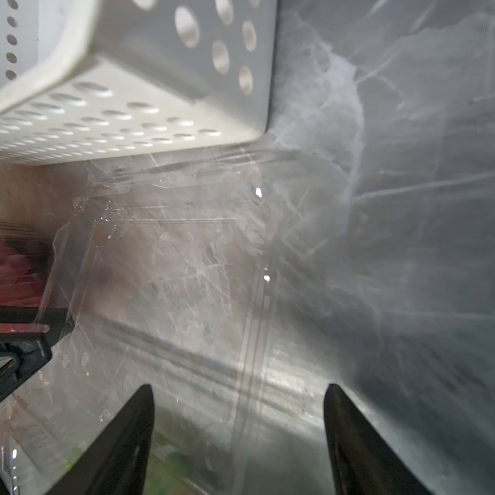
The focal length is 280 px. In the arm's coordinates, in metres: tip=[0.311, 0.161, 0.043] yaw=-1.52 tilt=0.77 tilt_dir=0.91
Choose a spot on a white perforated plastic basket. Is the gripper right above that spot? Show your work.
White perforated plastic basket: pixel (152, 74)
Where the gripper would land: (286, 365)
Gap right in the image: about -0.002 m
Gap up in the image: about 0.089 m
Image right, in the arm's axes = (cos(yaw), sin(yaw)) = (cos(-1.52), sin(-1.52)) = (0.051, -0.999)
Image up, in the arm's axes = (-sin(yaw), cos(yaw)) = (0.999, 0.051)
Move = gap right * image right + gap up * image up = -0.002 * (0.051, -0.999) + 0.089 * (0.999, 0.051) = (0.089, 0.007) m
Target = tip + move = (0.311, 0.161) + (0.089, 0.007) = (0.400, 0.168) m
Distance to move = sqrt(0.089^2 + 0.007^2) = 0.089 m
Lined up (within 0.02 m)? 0.089 >= 0.02, so no
